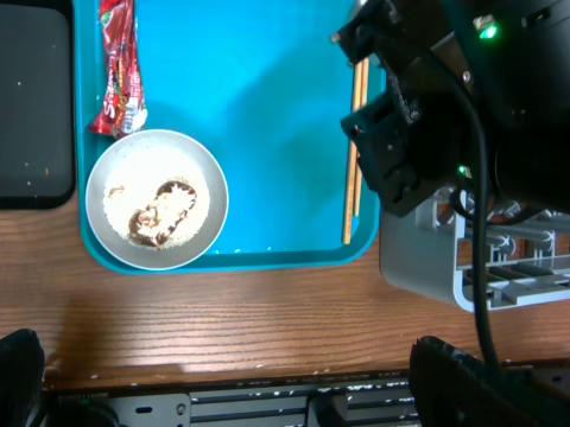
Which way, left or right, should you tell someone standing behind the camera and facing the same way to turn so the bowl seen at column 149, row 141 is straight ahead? left
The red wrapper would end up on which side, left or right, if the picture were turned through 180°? right
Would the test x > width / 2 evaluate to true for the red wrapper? no
